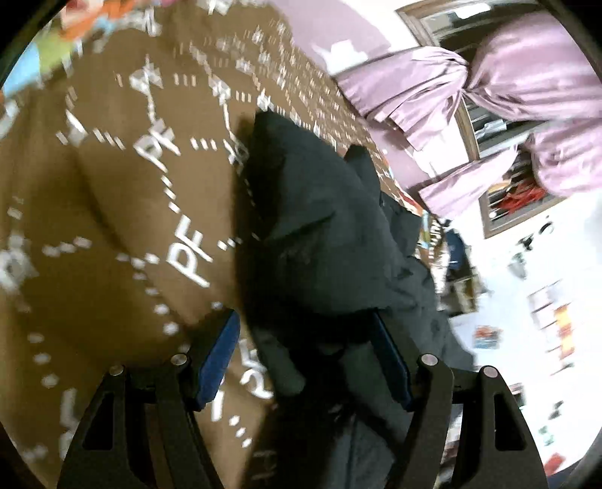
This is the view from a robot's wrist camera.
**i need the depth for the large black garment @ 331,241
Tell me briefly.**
Roughly 12.7 cm from the viewpoint.

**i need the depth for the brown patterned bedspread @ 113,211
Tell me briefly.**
Roughly 8.2 cm from the viewpoint.

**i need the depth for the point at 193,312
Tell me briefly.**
Roughly 10.1 cm from the viewpoint.

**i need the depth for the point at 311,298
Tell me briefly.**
Roughly 11.4 cm from the viewpoint.

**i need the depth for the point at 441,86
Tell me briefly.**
Roughly 61.8 cm from the viewpoint.

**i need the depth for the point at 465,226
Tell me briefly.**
Roughly 139.4 cm from the viewpoint.

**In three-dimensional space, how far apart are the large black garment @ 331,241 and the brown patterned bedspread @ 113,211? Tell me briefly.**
Approximately 11.7 cm.

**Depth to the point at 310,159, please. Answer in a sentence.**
Its depth is about 14.5 cm.

